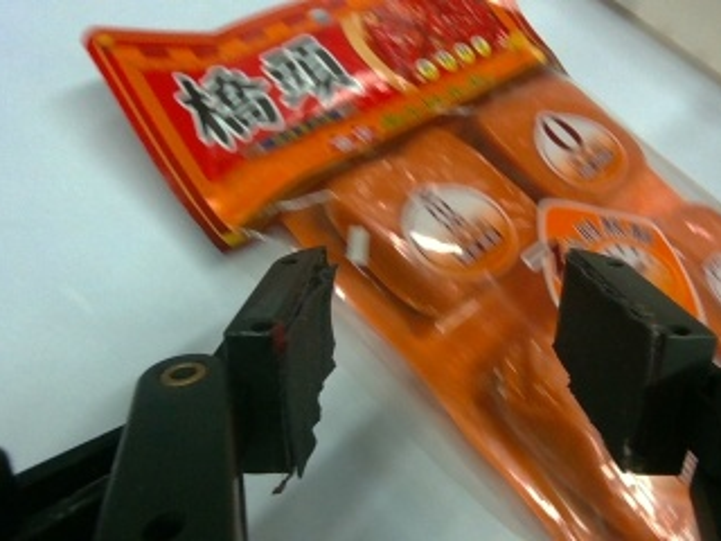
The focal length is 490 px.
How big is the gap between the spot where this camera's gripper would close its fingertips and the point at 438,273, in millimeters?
32

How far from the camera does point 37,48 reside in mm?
194

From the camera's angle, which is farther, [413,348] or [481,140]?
[481,140]

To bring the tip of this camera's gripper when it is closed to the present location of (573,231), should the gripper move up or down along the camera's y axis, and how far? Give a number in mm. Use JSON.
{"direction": "up", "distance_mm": 20}

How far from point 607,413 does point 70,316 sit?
139 mm

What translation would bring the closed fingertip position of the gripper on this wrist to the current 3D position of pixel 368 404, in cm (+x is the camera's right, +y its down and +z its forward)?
(-1.7, 3.1, 3.0)

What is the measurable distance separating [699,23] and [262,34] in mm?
226

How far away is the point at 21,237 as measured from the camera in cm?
15.4

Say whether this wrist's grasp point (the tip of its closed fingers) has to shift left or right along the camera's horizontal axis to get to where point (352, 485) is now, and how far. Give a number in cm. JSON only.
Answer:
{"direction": "left", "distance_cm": 2.1}

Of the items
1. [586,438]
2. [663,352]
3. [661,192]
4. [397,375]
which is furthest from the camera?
[661,192]

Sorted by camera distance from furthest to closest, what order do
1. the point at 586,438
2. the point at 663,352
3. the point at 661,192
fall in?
the point at 661,192, the point at 586,438, the point at 663,352

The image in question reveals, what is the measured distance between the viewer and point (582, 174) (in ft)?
0.554

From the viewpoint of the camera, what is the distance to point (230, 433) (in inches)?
2.34

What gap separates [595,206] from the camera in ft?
0.531

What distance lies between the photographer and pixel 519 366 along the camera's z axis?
0.438 feet

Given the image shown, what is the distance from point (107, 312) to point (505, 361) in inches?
4.50

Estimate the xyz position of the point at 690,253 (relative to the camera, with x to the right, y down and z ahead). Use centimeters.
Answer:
(11.3, -0.6, 15.7)

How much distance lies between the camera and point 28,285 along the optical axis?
147 millimetres

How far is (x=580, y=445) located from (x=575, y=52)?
211mm

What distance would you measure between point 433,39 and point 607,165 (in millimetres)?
94

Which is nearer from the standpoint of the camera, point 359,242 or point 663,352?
point 663,352

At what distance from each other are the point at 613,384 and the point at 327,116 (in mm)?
138

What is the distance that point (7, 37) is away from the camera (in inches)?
7.66

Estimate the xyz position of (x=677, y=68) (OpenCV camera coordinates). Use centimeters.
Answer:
(17.6, -11.2, 25.7)

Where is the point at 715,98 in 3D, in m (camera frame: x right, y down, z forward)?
(0.193, -0.094, 0.248)

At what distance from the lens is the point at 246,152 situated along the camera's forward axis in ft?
0.548

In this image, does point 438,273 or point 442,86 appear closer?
point 438,273
